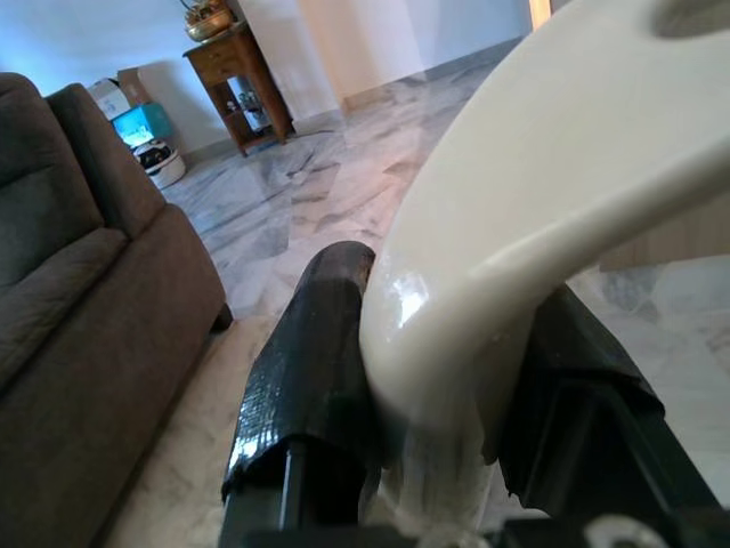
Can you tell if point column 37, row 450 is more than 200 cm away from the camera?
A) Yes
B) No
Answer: B
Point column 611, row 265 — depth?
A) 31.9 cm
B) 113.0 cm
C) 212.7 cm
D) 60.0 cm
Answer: B
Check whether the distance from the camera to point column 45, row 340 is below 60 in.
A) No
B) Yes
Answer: B
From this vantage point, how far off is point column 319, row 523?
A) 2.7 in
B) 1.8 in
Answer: A
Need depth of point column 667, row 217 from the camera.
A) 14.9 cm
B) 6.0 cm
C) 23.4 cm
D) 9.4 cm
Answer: B
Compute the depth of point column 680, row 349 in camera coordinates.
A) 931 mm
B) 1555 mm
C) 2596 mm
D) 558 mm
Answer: A
